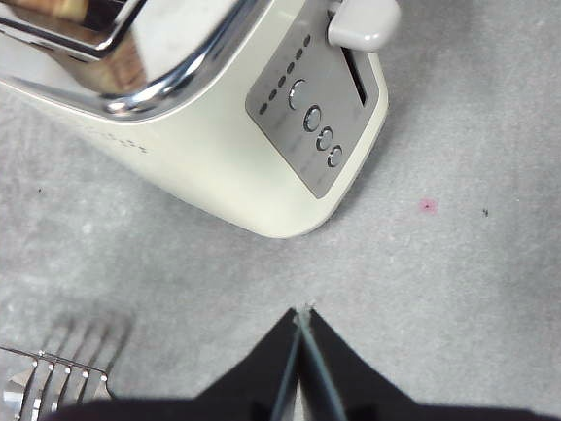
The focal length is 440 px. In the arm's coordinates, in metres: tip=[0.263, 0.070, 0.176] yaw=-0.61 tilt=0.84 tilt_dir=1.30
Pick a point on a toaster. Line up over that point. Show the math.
Toaster: at (186, 146)
Going straight down, the gripper lands at: (395, 372)
Gap right in the image ~ -0.062 m
Gap up in the image ~ 0.081 m
Image right, in the arm's axes = (cos(yaw), sin(yaw)) = (cos(-0.61), sin(-0.61)) = (0.820, -0.573)
Image up, in the arm's axes = (-sin(yaw), cos(yaw)) = (0.573, 0.820)
Move = gap right * image right + gap up * image up = -0.062 * (0.820, -0.573) + 0.081 * (0.573, 0.820) = (-0.004, 0.102) m
Target = tip + move = (0.263, 0.070) + (-0.004, 0.102) = (0.259, 0.172) m
Distance to move = sqrt((-0.004)**2 + 0.102**2) = 0.102 m
Lined up already (within 0.02 m)? 0.102 >= 0.02, so no
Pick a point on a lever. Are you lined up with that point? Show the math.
Lever: at (362, 21)
Going straight down, the gripper lands at: (395, 372)
Gap right in the image ~ 0.018 m, after correcting for the viewing angle (in raw pixels, the point is left of the landing spot)
Gap up in the image ~ 0.137 m
Image right, in the arm's axes = (cos(yaw), sin(yaw)) = (cos(-0.61), sin(-0.61)) = (0.820, -0.573)
Image up, in the arm's axes = (-sin(yaw), cos(yaw)) = (0.573, 0.820)
Move = gap right * image right + gap up * image up = 0.018 * (0.820, -0.573) + 0.137 * (0.573, 0.820) = (0.093, 0.102) m
Target = tip + move = (0.263, 0.070) + (0.093, 0.102) = (0.356, 0.172) m
Distance to move = sqrt(0.093**2 + 0.102**2) = 0.138 m
Lined up (within 0.02 m)? 0.138 >= 0.02, so no
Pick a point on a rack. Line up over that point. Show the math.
Rack: at (39, 390)
Going straight down, the gripper lands at: (395, 372)
Gap right in the image ~ -0.297 m
Gap up in the image ~ -0.008 m
Image right, in the arm's axes = (cos(yaw), sin(yaw)) = (cos(-0.61), sin(-0.61)) = (0.820, -0.573)
Image up, in the arm's axes = (-sin(yaw), cos(yaw)) = (0.573, 0.820)
Move = gap right * image right + gap up * image up = -0.297 * (0.820, -0.573) + (-0.008) * (0.573, 0.820) = (-0.248, 0.164) m
Target = tip + move = (0.263, 0.070) + (-0.248, 0.164) = (0.015, 0.234) m
Distance to move = sqrt((-0.248)**2 + 0.164**2) = 0.297 m
Lined up already (within 0.02 m)? 0.297 >= 0.02, so no
